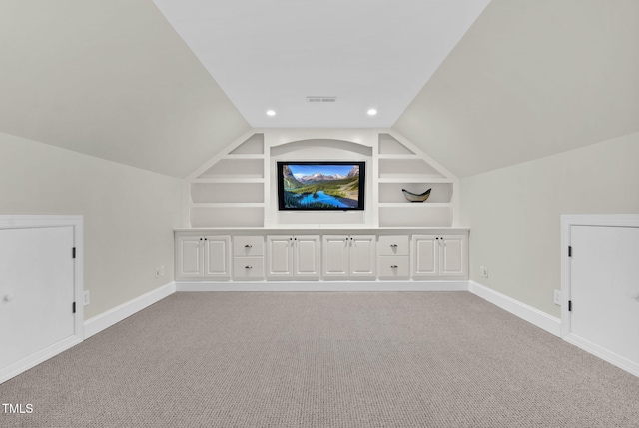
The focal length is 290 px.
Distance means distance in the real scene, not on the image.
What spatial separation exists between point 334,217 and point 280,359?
2764 millimetres

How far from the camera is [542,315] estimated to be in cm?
271

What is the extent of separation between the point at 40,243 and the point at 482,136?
406 centimetres

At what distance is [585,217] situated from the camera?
2287 mm

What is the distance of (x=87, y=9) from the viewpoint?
1.61 m

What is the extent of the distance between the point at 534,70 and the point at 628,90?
521 millimetres

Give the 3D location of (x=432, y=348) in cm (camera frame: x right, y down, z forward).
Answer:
(90, 107, 229)

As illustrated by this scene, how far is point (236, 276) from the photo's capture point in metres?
4.07

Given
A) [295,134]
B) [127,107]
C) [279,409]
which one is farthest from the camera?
[295,134]

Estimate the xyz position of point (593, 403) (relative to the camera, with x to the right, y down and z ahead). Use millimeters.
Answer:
(1542, 1065, 1626)

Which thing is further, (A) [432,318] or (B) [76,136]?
(A) [432,318]

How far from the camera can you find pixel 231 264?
4070mm

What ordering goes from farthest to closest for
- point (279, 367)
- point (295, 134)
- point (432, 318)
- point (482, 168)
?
1. point (295, 134)
2. point (482, 168)
3. point (432, 318)
4. point (279, 367)

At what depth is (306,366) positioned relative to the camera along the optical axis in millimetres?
2018

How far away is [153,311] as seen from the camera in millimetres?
3230

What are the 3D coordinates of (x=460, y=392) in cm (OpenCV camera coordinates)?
(84, 106, 172)

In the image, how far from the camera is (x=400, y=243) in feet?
13.3

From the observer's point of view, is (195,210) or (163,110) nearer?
(163,110)

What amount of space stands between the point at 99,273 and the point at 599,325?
4.23m

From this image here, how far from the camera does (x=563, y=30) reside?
5.56 ft

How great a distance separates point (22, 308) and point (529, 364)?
3587mm

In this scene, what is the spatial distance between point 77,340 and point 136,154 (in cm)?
179

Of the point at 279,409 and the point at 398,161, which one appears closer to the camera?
the point at 279,409
